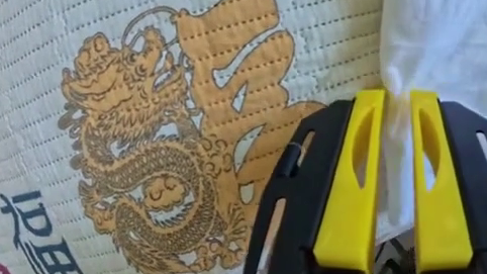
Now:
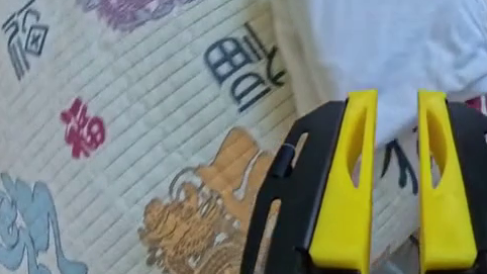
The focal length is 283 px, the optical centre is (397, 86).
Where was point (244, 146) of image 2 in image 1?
[259, 8]
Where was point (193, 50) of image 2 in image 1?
out of view
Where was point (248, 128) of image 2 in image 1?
out of view
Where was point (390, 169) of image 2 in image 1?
hidden
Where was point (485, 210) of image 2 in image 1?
on the gripper
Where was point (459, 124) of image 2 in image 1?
on the gripper
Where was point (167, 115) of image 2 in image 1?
out of view
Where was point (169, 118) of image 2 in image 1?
out of view
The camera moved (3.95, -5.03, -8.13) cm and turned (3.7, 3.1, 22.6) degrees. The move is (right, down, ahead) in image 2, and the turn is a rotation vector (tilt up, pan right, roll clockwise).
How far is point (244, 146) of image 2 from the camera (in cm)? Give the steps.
In image 1: (259, 8)
Lens distortion: too large to triangulate
Depth ~ 21.8 cm
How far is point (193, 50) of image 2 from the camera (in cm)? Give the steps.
In image 1: out of view, so can't triangulate
Depth ~ 19.8 cm
